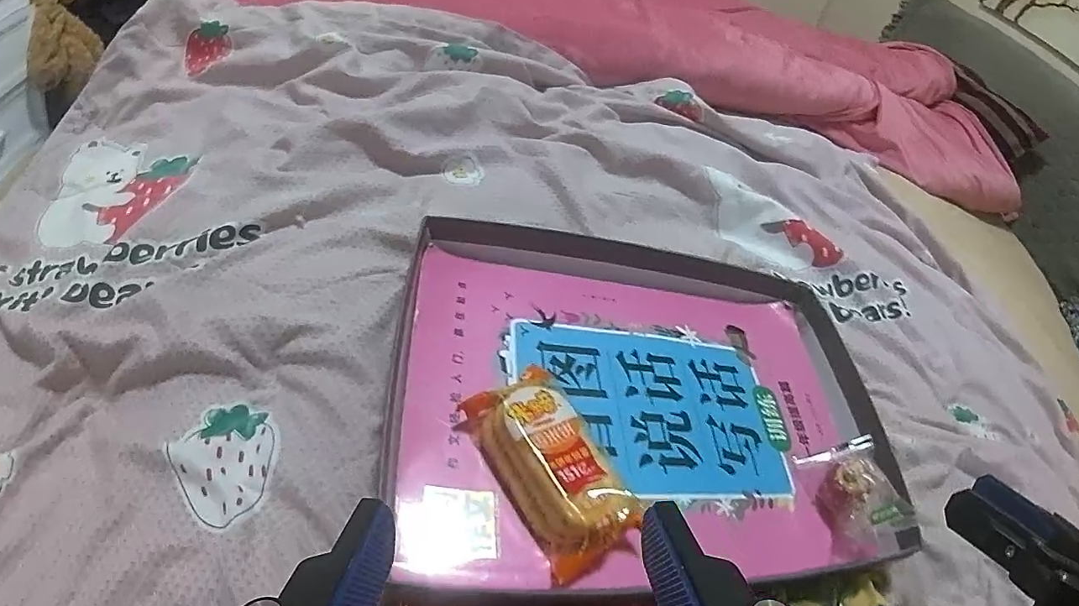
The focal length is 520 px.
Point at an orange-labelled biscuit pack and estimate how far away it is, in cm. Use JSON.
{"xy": [573, 500], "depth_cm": 21.8}
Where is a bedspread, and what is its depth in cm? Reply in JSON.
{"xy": [633, 23], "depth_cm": 60.6}
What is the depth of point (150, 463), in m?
0.200
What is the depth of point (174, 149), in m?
0.337
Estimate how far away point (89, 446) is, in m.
0.195
